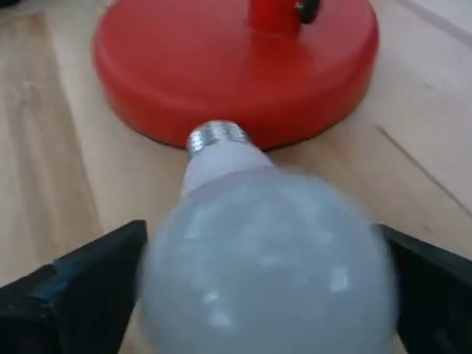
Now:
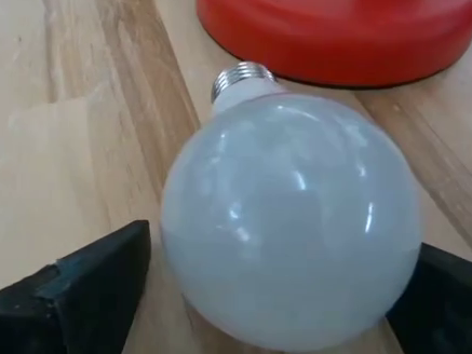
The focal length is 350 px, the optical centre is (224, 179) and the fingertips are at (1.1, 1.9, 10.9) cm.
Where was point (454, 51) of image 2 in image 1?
[354, 96]
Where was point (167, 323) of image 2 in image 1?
out of view
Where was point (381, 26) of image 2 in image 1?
[284, 87]
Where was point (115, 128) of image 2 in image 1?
[10, 229]
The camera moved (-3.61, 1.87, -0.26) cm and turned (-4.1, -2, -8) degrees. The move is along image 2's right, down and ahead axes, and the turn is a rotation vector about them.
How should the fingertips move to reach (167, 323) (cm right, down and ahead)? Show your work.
Same point in image 1: out of view, so can't triangulate
Depth ≈ 9.9 cm
Right of the camera = (x - centre x) * depth / focal length = (167 - 224) * 9.9 / 350 = -1.6 cm
Down from the camera = (y - centre y) * depth / focal length = (323 - 179) * 9.9 / 350 = 4.1 cm
From the fingertips = (right, down, depth) - fingertips = (-1.6, 4.1, 9.9) - (1.1, 1.9, 10.9) = (-2.7, 2.2, -1.0) cm
Between the fingers? maybe
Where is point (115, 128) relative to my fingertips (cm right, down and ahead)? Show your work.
Same point in image 1: (10, 229)
Lens distortion: small
Corrected for the turn = (10, 229) rotated by (4.1, 2, 8) degrees = (24, 174)
Parallax in x = 24 - 115 = -91 px
Pixels from centre = 24 - 224 = -200 px
Depth = (focal length * move right - pixels from centre * move ahead) / parallax = (350 * (-3.61) - (-200) * (-0.26)) / (-91) = (-1263.5 - 52) / (-91) = -1315.5 / (-91) = 14.5 cm
Right of the camera = (x - centre x) * depth / focal length = (115 - 224) * 14.5 / 350 = -4.5 cm
Down from the camera = (y - centre y) * depth / focal length = (128 - 179) * 14.5 / 350 = -2.1 cm
From the fingertips = (right, down, depth) - fingertips = (-4.5, -2.1, 14.5) - (1.1, 1.9, 10.9) = (-5.6, -4.0, 3.6) cm
Between the fingers? no
